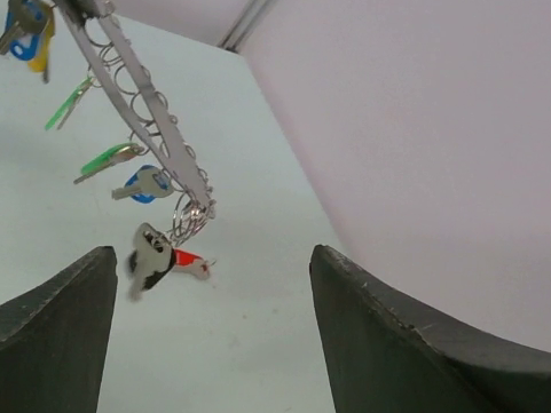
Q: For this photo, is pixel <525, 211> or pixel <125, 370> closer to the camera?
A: The closer one is pixel <125, 370>.
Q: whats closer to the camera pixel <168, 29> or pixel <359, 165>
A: Pixel <359, 165> is closer.
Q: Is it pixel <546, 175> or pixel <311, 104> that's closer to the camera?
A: I'd say pixel <546, 175>.
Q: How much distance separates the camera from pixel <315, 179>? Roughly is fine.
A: 816 millimetres or so.
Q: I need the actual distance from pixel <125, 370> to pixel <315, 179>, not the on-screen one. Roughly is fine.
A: That's roughly 480 millimetres.
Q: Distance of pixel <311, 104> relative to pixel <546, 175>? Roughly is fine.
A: About 371 millimetres apart.
